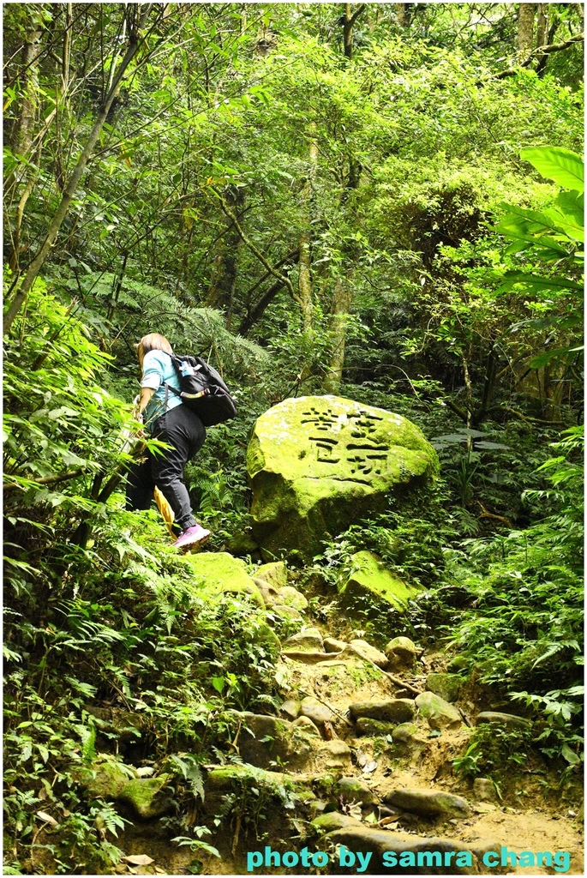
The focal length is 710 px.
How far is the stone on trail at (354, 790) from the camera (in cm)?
354.3
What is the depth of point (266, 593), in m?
5.42
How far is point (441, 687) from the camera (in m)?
4.62
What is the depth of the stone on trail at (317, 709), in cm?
425.0
